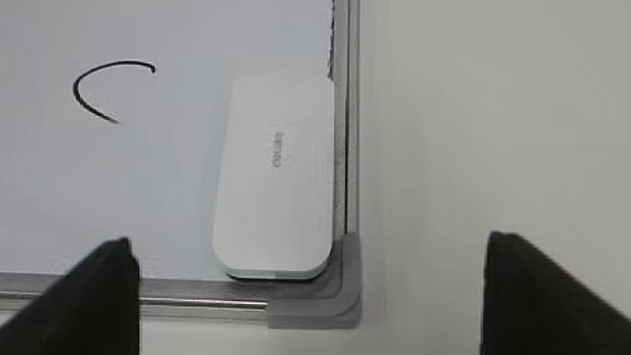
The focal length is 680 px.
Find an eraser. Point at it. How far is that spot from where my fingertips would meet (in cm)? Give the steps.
Where the fingertips would meet: at (308, 284), depth ≈ 12.1 cm
Eraser: at (274, 178), depth ≈ 38.3 cm
Forward = object depth - fingertip depth = 38.3 - 12.1 = 26.2 cm
Right of the fingertips ≈ -2.2 cm
Down from the fingertips ≈ -0.4 cm
Distance = √(forward² + right² + down²) = √(26.2² + (-2.2)² + (-0.4)²) = 26.3 cm
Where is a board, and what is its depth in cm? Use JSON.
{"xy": [8, 0], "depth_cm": 49.5}
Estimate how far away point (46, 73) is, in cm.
45.1
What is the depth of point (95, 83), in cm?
44.5
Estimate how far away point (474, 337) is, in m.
0.343
